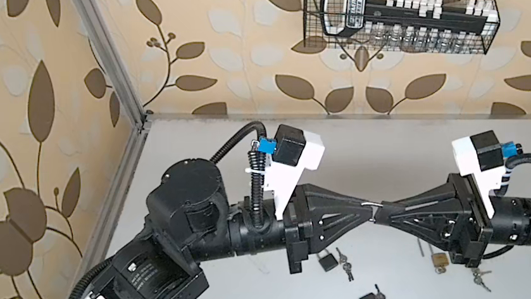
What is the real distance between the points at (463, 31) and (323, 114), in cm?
49.3
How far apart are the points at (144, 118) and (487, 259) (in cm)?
100.4
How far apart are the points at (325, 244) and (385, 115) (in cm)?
79.8
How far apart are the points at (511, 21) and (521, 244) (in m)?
0.683
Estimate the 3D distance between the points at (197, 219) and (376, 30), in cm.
58.9
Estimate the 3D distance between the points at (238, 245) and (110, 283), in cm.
12.5
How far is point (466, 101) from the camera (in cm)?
123.3
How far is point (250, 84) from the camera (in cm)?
119.8
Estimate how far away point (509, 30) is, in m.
1.064
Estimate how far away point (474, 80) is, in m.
1.179
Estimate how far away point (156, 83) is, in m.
1.199
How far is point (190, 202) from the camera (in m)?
0.420
